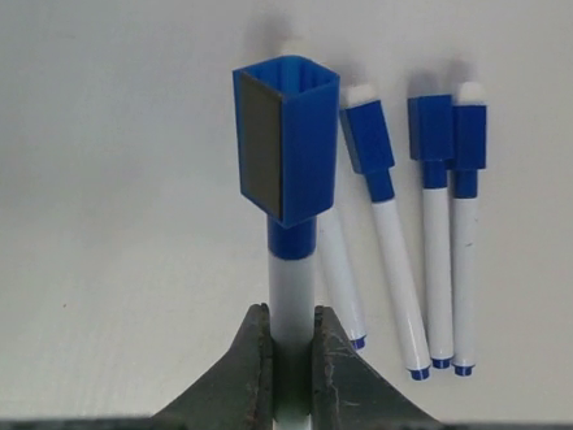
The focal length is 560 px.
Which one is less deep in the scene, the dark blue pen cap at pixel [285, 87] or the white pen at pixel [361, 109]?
The dark blue pen cap, it seems.

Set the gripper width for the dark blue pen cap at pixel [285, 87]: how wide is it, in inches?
About 0.6 inches across.

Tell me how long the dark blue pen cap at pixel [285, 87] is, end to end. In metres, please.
Around 0.025 metres, longest side.

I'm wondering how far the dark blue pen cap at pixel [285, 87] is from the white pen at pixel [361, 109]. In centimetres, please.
Around 11.5 centimetres.

